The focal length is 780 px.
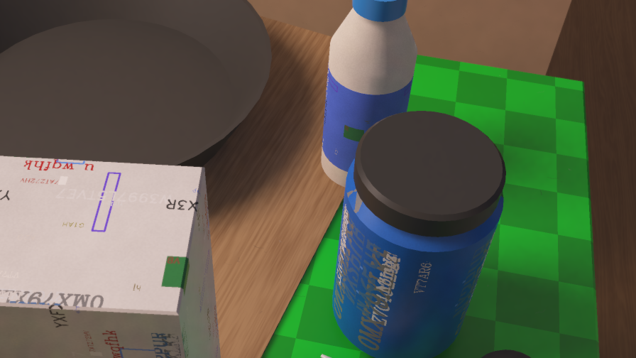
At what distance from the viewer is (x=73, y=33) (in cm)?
59.0

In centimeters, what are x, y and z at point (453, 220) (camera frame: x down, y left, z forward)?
(1.8, -5.8, 33.2)

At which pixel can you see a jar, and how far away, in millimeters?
(415, 232), 339 millimeters

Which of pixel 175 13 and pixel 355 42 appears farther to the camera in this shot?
pixel 175 13

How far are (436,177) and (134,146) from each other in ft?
0.80

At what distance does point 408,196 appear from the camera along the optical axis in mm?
338

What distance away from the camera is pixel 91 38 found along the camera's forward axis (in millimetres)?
587

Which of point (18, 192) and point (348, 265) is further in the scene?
point (348, 265)

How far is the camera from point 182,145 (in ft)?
1.70

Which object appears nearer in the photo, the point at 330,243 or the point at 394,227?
the point at 394,227

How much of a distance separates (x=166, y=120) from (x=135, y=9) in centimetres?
12.1

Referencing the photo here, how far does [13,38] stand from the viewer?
577mm

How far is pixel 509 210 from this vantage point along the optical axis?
19.75 inches

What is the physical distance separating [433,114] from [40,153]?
10.68 inches

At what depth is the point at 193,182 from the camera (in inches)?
10.67

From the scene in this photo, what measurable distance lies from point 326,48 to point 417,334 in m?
0.28

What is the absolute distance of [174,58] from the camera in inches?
22.69

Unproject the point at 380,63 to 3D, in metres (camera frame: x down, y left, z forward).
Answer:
(-0.064, -0.034, 0.430)
